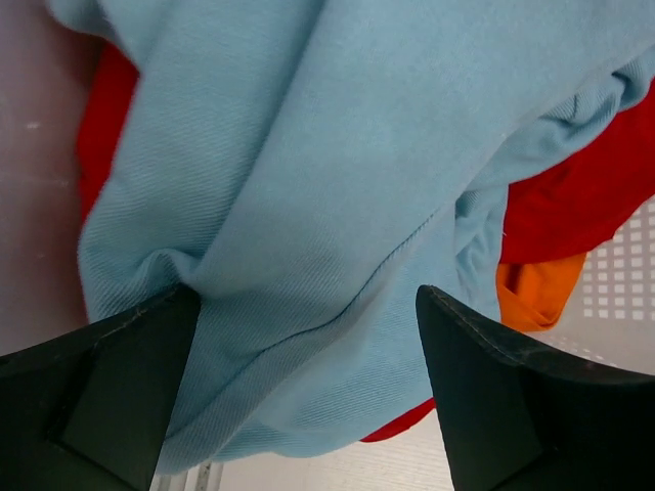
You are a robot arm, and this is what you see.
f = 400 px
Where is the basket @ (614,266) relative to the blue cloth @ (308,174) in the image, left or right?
right
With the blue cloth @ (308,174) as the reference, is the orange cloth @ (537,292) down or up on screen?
down
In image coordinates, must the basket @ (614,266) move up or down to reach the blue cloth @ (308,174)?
up
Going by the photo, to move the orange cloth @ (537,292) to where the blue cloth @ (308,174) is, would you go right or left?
left
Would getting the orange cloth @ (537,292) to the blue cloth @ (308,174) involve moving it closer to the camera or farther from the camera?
closer
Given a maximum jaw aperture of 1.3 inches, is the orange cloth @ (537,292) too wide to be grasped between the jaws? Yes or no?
yes
